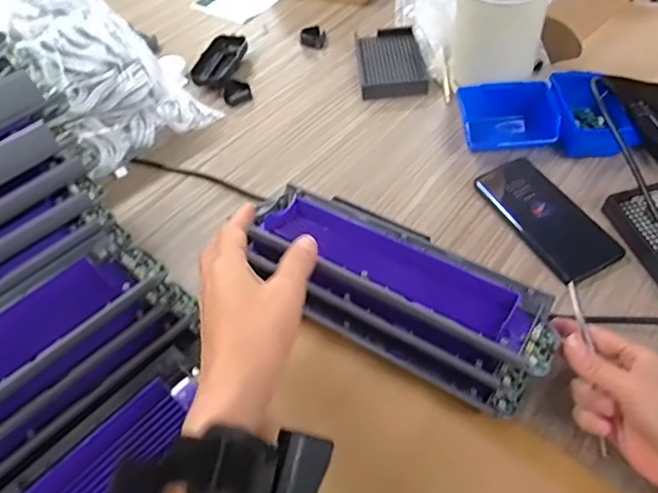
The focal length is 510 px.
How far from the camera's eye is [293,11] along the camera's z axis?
0.900 meters

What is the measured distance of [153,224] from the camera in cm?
59.1

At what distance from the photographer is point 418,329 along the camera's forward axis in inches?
15.85

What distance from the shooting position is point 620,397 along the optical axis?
0.335m

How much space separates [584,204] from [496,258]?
13.4 centimetres

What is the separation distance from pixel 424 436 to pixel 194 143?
0.457 m

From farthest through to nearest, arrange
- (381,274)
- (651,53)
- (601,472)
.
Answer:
(651,53) > (381,274) > (601,472)

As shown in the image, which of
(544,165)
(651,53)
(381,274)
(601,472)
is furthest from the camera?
(651,53)

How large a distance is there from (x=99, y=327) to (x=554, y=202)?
17.40 inches

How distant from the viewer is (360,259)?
474 mm

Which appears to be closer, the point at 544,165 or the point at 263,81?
the point at 544,165

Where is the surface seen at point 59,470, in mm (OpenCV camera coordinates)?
(-188, 157, 376)

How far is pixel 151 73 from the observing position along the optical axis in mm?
617

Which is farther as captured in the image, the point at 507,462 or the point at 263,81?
the point at 263,81

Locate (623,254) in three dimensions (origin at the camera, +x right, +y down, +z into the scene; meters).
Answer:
(0.291, 0.008, 0.487)

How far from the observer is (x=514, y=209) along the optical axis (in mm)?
531

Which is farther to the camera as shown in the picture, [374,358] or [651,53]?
[651,53]

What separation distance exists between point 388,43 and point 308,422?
55.3cm

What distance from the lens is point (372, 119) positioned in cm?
65.9

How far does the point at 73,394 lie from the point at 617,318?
453 millimetres

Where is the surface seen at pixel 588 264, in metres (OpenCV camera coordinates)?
(0.255, 0.018, 0.487)

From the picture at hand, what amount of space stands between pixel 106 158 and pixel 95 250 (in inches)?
8.24

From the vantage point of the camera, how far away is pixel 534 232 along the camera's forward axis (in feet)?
1.693
